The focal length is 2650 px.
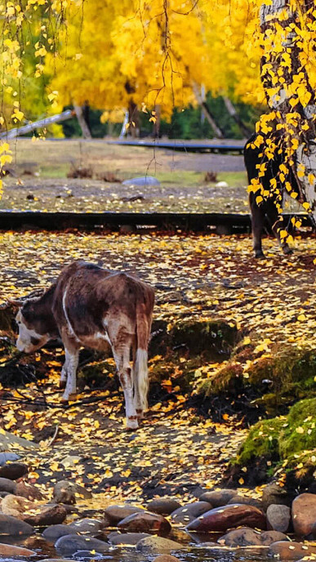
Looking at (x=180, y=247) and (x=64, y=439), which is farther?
(x=180, y=247)

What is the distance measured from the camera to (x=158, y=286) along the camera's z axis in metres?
27.2

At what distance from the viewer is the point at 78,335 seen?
900 inches

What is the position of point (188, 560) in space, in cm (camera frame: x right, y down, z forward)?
(19, 172, 1633)

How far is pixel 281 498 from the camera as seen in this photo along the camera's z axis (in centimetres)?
1875

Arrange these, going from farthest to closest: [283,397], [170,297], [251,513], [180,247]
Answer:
[180,247]
[170,297]
[283,397]
[251,513]

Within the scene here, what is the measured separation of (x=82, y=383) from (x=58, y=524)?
5.85 metres

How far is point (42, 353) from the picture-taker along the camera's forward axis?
25.0 metres

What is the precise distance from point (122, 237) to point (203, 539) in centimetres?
1909

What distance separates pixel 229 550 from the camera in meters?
16.9

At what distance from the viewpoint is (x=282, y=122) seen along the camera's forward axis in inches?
1146

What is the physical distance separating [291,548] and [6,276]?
12182 mm

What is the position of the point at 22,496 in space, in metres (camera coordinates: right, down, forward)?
(-0.98, 1.56, 19.28)

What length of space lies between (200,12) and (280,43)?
170 ft

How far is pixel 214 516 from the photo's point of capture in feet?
58.8

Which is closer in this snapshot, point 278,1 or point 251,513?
point 251,513

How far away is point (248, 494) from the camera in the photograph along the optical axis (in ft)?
62.9

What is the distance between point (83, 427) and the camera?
22.3 m

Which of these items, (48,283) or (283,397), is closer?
(283,397)

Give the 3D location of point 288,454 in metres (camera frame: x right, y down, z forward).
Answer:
(0.97, 1.28, 19.60)

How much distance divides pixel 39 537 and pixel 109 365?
22.1 feet

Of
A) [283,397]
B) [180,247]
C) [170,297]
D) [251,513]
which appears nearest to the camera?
[251,513]

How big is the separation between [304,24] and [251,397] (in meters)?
4.26
